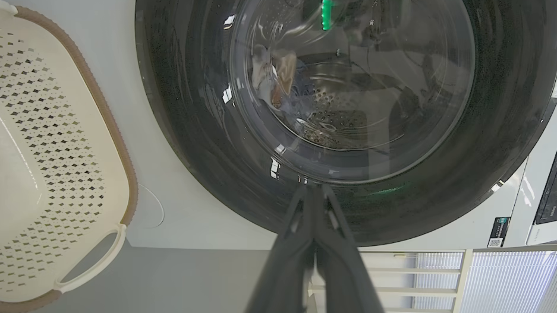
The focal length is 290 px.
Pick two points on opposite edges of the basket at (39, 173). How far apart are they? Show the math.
Actual size ~ 31.0 cm
Edge pixels: (39, 14), (39, 306)
Size in the image = 306 - 14 = 292 px
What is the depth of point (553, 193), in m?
0.397
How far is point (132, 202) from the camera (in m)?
0.415
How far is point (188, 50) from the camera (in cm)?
32.6
